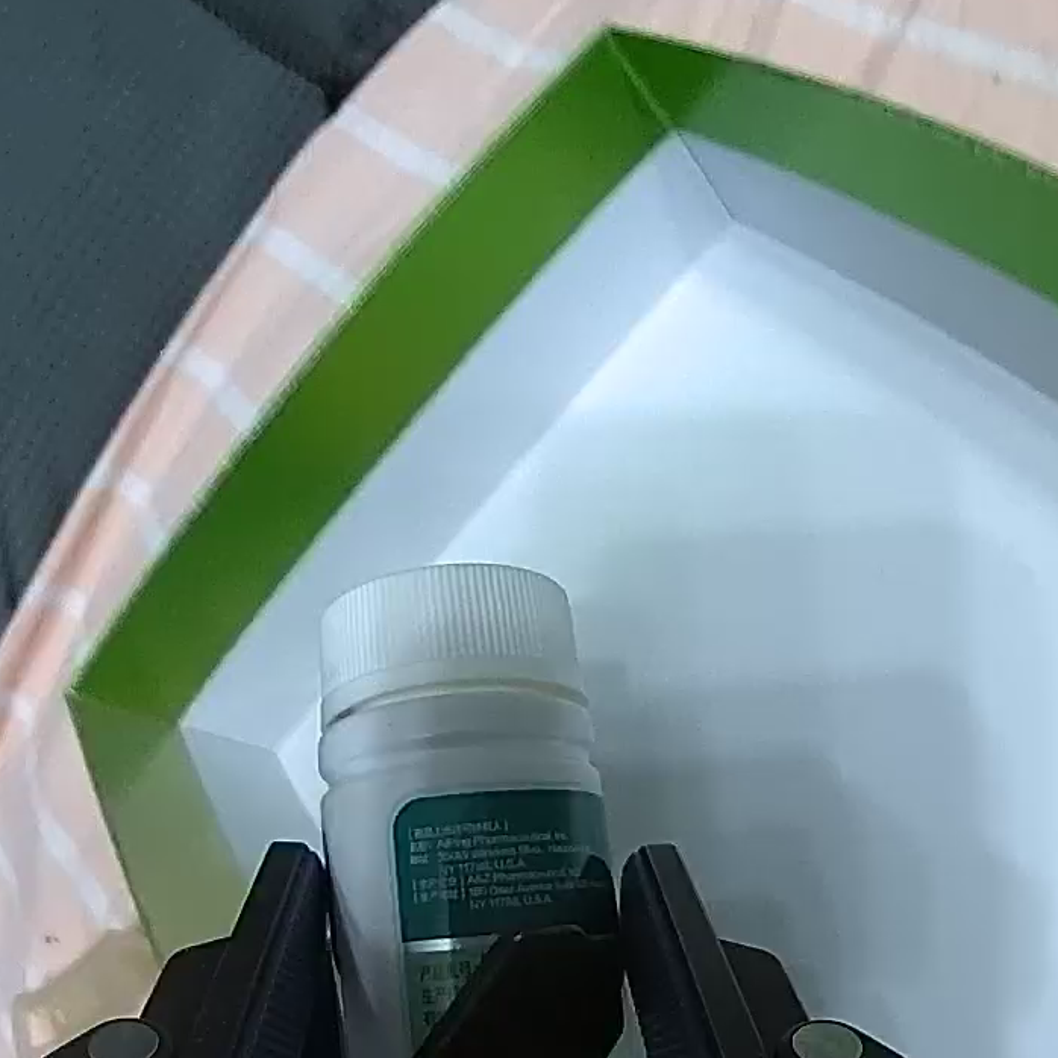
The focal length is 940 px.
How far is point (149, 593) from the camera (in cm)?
19.1
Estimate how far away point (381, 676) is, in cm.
11.1
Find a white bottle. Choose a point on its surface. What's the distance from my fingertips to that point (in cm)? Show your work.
Where the fingertips would meet: pixel (484, 887), depth: about 12.9 cm
White bottle: pixel (463, 791), depth: about 10.6 cm
Ahead = object depth - fingertip depth = 10.6 - 12.9 = -2.3 cm
Right of the fingertips: about -0.3 cm
Down from the fingertips: about -1.8 cm
Total distance = sqrt(ahead^2 + right^2 + down^2) = sqrt((-2.3)^2 + (-0.3)^2 + (-1.8)^2) = 2.9 cm
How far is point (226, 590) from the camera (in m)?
0.201
